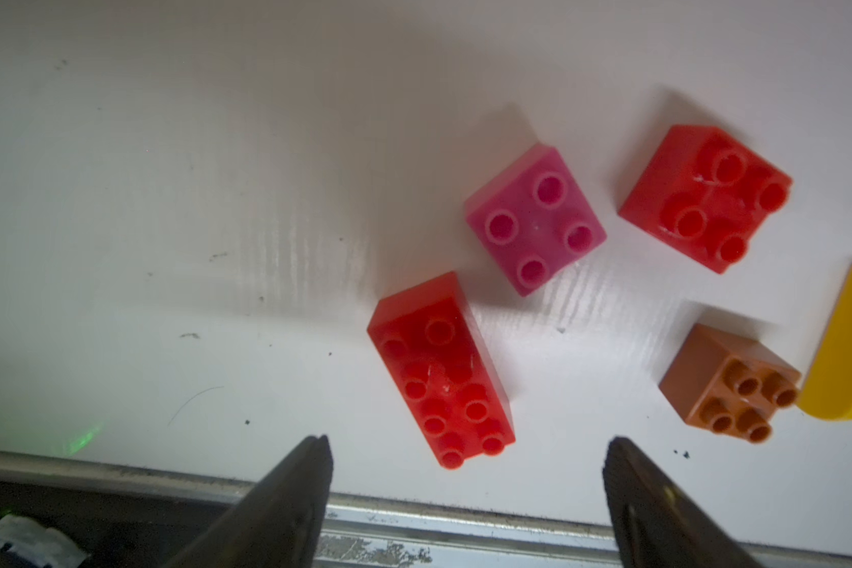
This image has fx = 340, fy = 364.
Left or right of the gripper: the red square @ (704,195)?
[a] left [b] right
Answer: [b]
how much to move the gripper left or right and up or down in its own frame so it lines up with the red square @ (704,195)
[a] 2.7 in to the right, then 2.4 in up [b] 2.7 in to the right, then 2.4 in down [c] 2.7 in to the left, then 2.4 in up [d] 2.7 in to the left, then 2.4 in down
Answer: [a]
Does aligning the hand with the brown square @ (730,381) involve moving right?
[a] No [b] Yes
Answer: [b]
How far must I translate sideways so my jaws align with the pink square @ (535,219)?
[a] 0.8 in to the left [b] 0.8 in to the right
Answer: [b]
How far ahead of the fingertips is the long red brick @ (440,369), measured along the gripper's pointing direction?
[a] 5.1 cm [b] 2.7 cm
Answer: [b]
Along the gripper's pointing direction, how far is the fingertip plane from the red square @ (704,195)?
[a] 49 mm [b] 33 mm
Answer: [b]
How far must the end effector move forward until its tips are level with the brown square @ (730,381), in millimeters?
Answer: 27 mm.
